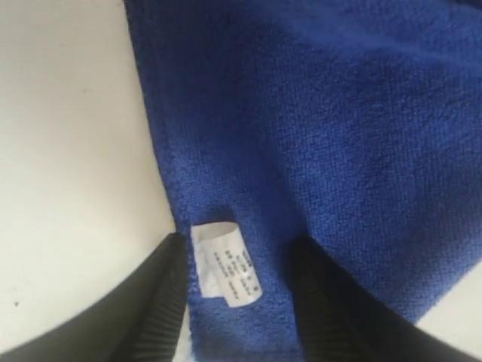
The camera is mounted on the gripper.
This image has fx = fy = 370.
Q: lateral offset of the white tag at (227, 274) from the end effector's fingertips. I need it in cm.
left 0.4
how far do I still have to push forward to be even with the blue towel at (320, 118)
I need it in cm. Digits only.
0.9
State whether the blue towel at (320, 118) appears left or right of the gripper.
right
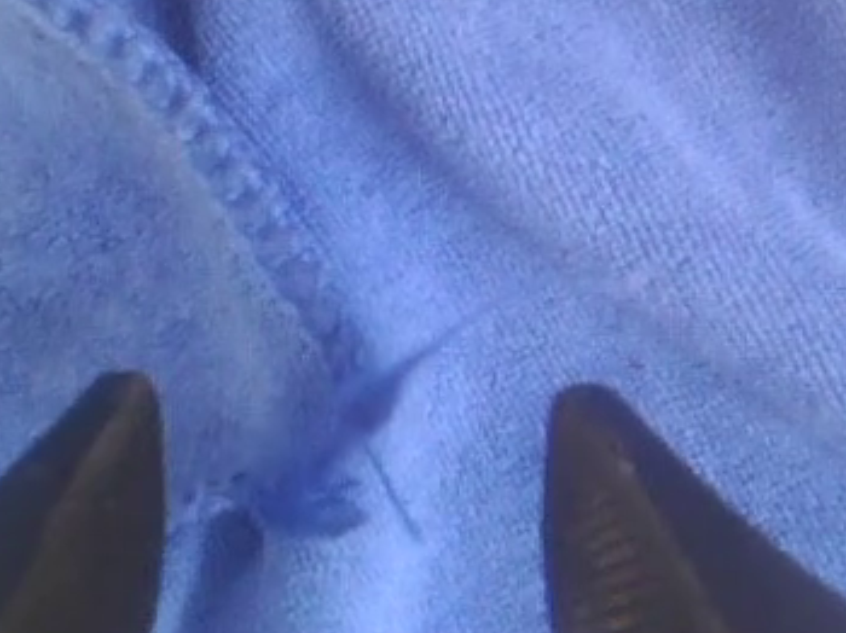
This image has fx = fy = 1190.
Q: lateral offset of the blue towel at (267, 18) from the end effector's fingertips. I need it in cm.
left 1.0
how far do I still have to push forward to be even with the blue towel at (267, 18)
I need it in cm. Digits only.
4.9
